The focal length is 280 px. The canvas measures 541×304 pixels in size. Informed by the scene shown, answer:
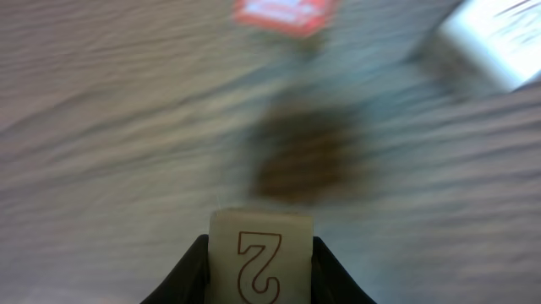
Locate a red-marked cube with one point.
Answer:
(283, 13)

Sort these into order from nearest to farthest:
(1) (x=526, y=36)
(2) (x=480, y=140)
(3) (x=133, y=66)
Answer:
1. (1) (x=526, y=36)
2. (2) (x=480, y=140)
3. (3) (x=133, y=66)

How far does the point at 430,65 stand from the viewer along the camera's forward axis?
0.360 ft

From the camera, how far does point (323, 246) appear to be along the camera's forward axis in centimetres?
8.4

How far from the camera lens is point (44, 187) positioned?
0.510 feet

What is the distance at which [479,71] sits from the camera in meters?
0.09

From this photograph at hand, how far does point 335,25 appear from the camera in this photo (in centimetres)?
11.5

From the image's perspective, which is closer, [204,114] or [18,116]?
[204,114]

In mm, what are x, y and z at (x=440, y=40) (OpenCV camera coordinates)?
(60, -38, 94)

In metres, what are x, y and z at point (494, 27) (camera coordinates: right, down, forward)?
(0.066, -0.036, 0.079)

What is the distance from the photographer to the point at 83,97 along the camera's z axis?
5.67 inches

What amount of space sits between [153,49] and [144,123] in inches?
1.45

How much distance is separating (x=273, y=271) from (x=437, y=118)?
0.09 metres

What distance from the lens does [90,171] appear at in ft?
0.49

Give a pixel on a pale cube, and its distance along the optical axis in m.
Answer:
[260, 246], 0.078 m

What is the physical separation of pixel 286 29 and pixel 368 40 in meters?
0.04

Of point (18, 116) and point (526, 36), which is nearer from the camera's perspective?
point (526, 36)

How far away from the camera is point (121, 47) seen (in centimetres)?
13.7

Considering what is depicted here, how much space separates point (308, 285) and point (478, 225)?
83 mm
